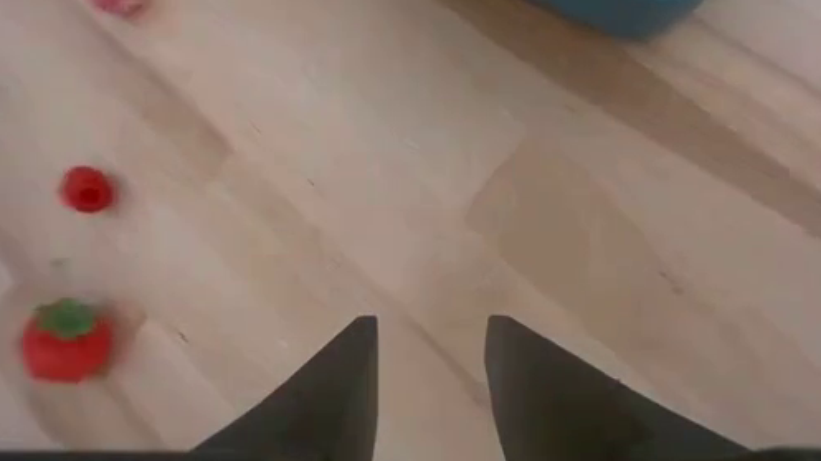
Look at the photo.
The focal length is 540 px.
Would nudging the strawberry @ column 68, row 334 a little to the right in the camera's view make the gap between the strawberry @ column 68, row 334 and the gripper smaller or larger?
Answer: smaller
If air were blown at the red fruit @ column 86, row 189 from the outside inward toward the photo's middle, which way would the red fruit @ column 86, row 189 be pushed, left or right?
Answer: right
